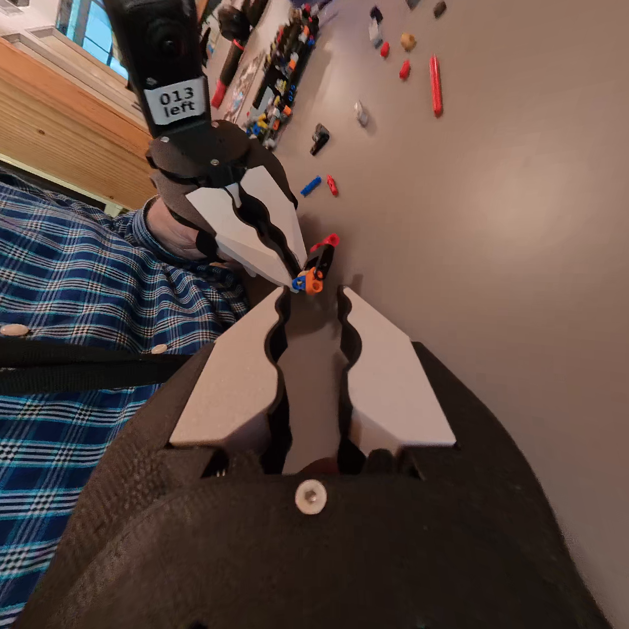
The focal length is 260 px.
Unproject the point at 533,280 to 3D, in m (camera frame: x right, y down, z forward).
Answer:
(0.087, -0.014, 0.105)

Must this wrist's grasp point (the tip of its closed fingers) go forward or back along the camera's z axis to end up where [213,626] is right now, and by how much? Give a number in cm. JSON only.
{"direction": "back", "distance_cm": 11.6}

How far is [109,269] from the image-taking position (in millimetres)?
206

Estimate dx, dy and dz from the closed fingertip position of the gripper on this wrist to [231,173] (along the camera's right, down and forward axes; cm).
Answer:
(-6.5, -9.4, 5.1)

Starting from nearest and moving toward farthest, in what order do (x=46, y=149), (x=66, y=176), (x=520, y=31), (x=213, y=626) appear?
(x=213, y=626) → (x=520, y=31) → (x=46, y=149) → (x=66, y=176)

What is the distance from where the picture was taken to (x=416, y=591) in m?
0.039

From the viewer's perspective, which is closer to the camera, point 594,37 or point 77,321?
point 594,37

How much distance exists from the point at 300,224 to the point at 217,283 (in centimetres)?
10.7

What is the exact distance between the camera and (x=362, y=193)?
19.3 cm

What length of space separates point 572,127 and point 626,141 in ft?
0.067

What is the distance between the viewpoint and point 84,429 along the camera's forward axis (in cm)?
13.9

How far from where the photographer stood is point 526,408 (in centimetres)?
9.6

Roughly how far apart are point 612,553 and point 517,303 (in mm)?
79

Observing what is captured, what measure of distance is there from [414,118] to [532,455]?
197mm

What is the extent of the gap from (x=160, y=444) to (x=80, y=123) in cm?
86.0

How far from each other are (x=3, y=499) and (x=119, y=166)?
2.654ft

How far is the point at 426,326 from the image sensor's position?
0.132 meters

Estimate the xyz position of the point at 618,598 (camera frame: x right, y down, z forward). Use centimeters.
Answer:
(8.3, 7.7, 7.2)

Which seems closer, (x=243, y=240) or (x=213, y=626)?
(x=213, y=626)

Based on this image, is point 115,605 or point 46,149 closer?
point 115,605

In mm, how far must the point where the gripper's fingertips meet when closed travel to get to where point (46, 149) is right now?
857

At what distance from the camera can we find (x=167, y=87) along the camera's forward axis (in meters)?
0.172

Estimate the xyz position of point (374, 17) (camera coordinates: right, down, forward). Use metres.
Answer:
(0.054, -0.266, 0.236)

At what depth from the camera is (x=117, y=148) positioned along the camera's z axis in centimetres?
64.5

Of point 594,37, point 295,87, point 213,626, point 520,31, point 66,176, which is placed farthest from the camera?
point 66,176

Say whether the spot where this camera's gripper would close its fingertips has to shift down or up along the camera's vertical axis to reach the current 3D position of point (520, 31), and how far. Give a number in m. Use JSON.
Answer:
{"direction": "up", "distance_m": 0.130}

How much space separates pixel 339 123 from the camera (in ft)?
0.795
